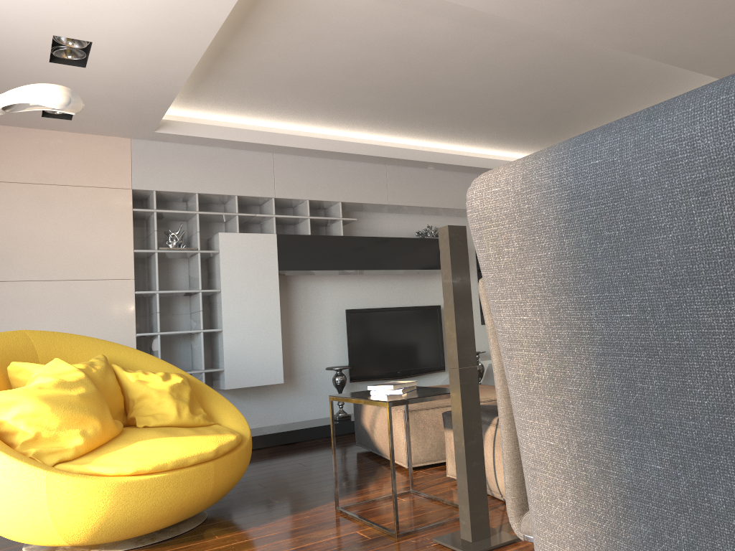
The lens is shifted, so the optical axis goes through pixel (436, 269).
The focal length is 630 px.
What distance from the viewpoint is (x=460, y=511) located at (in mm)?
2511

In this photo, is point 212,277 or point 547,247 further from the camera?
point 212,277

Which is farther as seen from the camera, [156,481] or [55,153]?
[55,153]

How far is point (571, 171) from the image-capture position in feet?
1.30

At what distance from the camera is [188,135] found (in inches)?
194

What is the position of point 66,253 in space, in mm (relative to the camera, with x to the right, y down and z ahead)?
(-2678, -113, 4564)

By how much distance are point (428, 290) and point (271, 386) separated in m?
1.94

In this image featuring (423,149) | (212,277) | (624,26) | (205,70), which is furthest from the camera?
(423,149)

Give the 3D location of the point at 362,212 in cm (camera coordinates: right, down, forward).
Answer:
(-76, -58, 641)

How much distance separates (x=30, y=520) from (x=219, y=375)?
2808 millimetres

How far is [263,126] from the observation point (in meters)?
5.41

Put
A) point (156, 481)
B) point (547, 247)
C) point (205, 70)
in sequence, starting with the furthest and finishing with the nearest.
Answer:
1. point (205, 70)
2. point (156, 481)
3. point (547, 247)

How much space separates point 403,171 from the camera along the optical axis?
6287mm

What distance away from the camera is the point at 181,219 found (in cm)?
530

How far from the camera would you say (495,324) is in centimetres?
50

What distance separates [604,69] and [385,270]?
266cm

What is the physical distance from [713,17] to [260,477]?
3873mm

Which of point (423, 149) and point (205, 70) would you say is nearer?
point (205, 70)

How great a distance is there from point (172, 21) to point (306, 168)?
2.53 meters

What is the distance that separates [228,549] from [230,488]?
53 cm

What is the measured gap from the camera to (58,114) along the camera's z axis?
4404 millimetres

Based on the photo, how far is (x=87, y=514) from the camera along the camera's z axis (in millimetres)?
2443

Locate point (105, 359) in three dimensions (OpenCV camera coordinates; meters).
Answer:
(-1.80, 0.49, 3.41)
